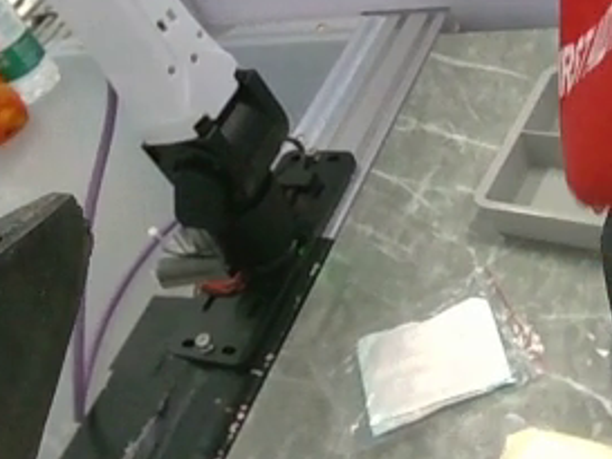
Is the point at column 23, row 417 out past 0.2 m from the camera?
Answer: No
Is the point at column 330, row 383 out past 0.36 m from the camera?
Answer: Yes
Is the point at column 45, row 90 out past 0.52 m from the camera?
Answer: Yes
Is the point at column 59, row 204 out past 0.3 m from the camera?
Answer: No
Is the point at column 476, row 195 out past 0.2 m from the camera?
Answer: Yes
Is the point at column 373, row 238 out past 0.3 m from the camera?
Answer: Yes
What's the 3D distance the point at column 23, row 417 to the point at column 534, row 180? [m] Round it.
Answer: That's roughly 0.53 m.
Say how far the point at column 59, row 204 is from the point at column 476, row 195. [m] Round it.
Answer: Just about 0.47 m.
